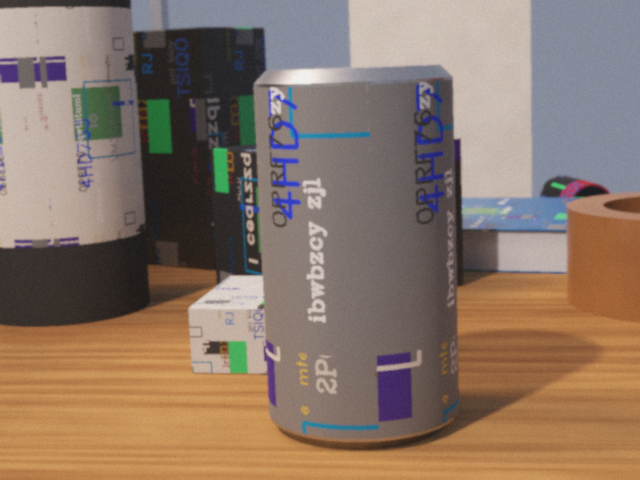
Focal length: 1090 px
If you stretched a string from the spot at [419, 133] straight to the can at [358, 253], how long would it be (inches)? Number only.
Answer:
1.6
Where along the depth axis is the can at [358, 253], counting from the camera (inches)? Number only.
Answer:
13.4
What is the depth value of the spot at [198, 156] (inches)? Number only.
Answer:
26.2
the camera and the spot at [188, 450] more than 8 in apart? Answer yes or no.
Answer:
Yes
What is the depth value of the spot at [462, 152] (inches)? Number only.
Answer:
66.0
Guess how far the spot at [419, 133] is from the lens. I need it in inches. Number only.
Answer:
13.4
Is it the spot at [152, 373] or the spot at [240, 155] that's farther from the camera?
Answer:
spot at [240, 155]
